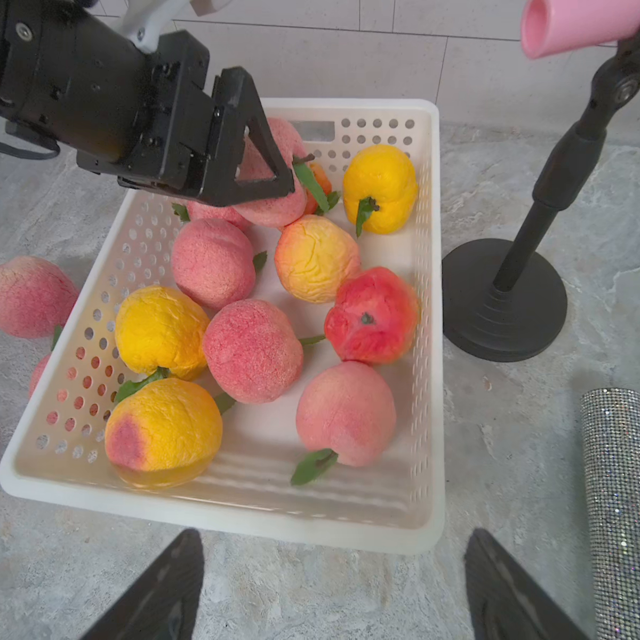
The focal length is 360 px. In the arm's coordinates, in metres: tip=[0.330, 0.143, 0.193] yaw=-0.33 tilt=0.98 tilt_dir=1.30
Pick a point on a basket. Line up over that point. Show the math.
Basket: pixel (223, 512)
Going straight down, the gripper lands at: (350, 550)
Offset right in the picture ≈ -0.067 m
Offset up in the picture ≈ 0.016 m
Picture right, in the arm's axes = (cos(yaw), sin(yaw)) = (cos(-0.33), sin(-0.33)) = (0.946, -0.324)
Picture up, in the arm's axes = (-sin(yaw), cos(yaw)) = (0.324, 0.946)
Move = offset right × picture right + offset up × picture up = -0.067 × (0.946, -0.324) + 0.016 × (0.324, 0.946) = (-0.058, 0.037) m
New position = tip + move = (0.330, 0.143) + (-0.058, 0.037) = (0.272, 0.180) m
Length of the move = √((-0.058)² + 0.037²) = 0.069 m
Lined up to begin with (within 0.02 m)? 0.069 ≥ 0.02, so no
